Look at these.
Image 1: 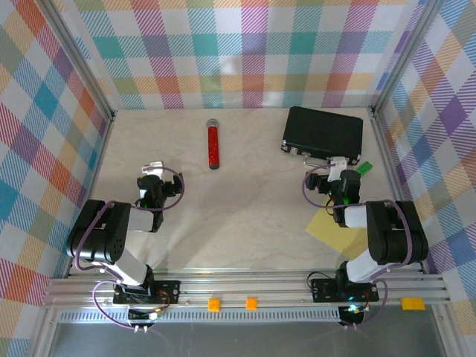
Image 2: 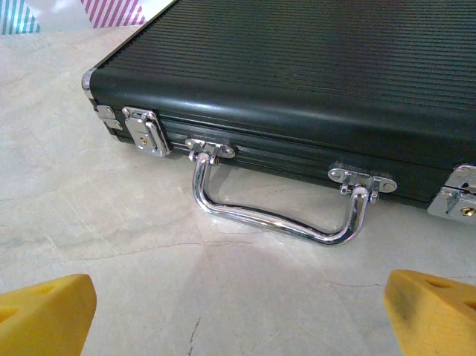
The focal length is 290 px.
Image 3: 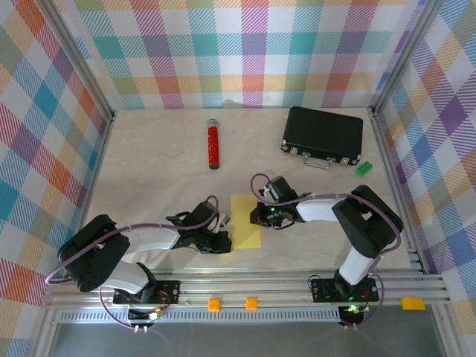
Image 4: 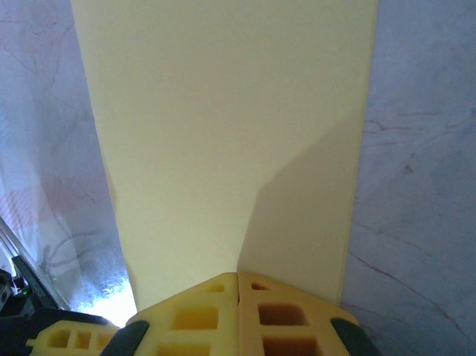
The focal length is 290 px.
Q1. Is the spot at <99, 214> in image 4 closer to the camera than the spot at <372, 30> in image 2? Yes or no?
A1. Yes.

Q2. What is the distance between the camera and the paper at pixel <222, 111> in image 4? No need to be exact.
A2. 77 millimeters.

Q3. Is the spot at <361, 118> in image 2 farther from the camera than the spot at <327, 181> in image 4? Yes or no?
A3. Yes.

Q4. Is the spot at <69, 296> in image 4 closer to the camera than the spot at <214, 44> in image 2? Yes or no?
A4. No.

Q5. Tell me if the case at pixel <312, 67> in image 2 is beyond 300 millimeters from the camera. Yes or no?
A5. No.

